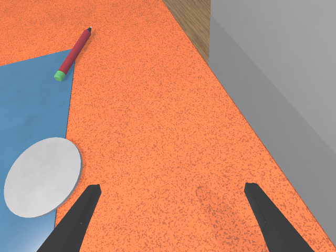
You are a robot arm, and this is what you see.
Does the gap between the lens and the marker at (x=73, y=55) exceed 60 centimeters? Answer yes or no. No
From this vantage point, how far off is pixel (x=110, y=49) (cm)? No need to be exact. About 32 centimeters
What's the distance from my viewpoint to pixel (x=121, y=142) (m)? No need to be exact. About 0.23 meters
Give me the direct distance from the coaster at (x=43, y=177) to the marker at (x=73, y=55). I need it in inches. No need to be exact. About 8 inches
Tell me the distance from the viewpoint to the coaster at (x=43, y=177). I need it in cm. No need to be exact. About 22 centimeters
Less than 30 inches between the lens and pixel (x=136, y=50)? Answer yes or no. Yes
